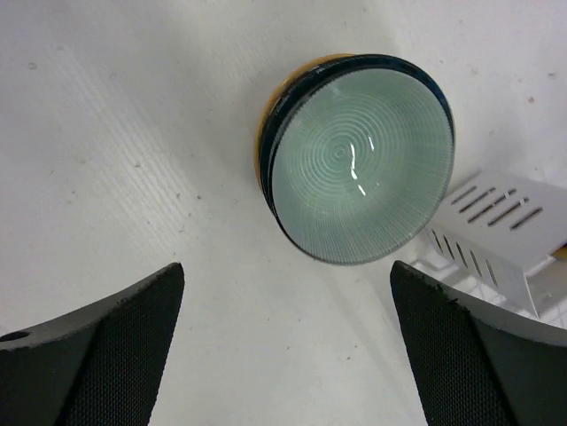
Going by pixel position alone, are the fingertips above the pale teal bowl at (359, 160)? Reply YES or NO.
NO
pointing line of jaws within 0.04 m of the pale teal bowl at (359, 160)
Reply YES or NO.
NO
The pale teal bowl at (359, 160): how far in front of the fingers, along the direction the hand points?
Roughly 10.6 cm
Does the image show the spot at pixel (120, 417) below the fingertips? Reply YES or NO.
YES
